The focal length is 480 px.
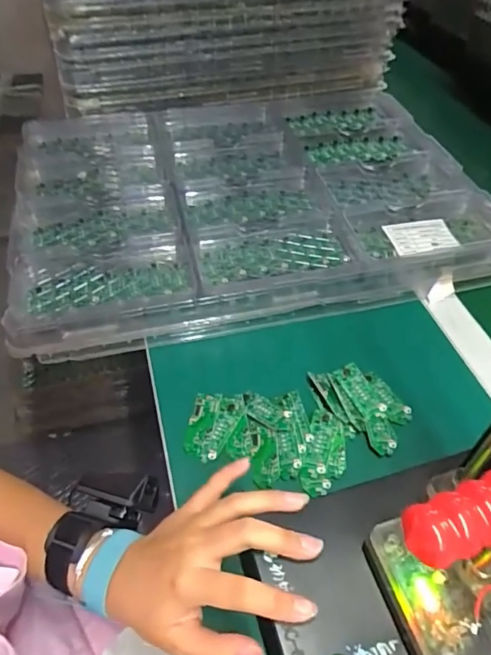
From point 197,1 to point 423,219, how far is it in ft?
1.492

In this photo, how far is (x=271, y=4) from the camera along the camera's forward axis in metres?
0.716

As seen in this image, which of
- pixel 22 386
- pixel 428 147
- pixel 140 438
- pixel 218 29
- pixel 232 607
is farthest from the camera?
pixel 140 438

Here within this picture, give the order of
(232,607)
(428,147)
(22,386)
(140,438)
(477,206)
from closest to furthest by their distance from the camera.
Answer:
(232,607) → (477,206) → (428,147) → (22,386) → (140,438)

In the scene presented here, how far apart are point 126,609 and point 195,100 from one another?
2.340 ft

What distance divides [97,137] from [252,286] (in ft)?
1.322

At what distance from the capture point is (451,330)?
20.34 inches

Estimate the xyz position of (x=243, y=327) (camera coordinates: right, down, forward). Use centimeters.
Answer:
(-0.2, 0.0, 49.3)

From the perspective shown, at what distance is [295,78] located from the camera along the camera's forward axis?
31.95 inches

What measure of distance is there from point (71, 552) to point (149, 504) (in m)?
0.067

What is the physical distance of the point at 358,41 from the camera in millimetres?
798

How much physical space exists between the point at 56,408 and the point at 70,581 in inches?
31.02

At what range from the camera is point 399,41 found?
108.8 centimetres

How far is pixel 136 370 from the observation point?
3.452ft

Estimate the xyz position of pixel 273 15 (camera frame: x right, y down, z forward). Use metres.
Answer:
(0.043, -0.470, 0.728)

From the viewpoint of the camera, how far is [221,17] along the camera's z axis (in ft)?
2.356

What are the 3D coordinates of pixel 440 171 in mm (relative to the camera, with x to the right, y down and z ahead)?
(259, -207, 634)

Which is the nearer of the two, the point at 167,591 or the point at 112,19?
the point at 167,591

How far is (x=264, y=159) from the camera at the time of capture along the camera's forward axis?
667 mm

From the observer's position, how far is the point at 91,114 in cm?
71.4

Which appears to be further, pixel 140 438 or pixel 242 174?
pixel 140 438

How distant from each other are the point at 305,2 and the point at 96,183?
433mm

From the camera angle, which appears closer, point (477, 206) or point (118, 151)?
point (477, 206)
